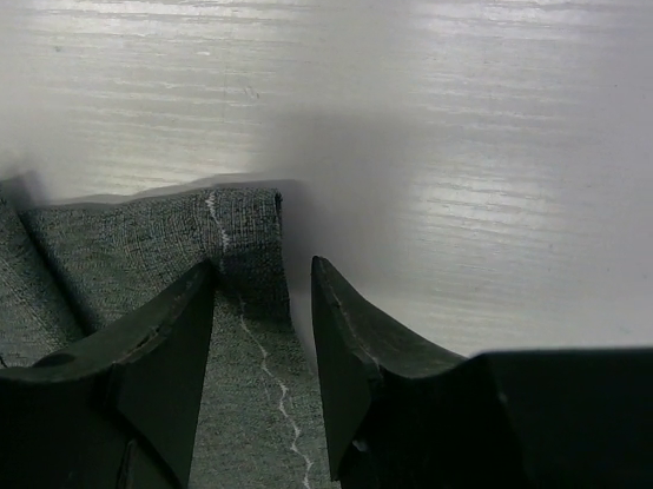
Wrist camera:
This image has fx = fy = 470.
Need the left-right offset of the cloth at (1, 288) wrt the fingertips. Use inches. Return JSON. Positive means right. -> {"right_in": -3.5}
